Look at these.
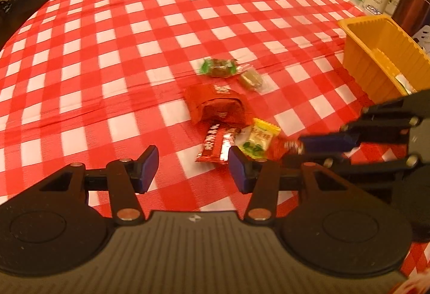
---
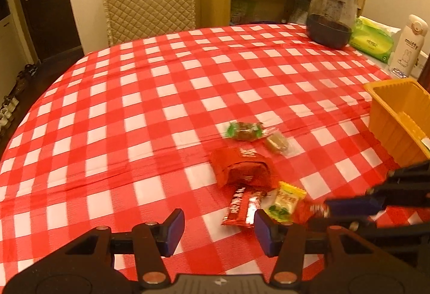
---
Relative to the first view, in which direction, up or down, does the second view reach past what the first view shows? up
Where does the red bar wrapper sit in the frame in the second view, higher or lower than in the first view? lower
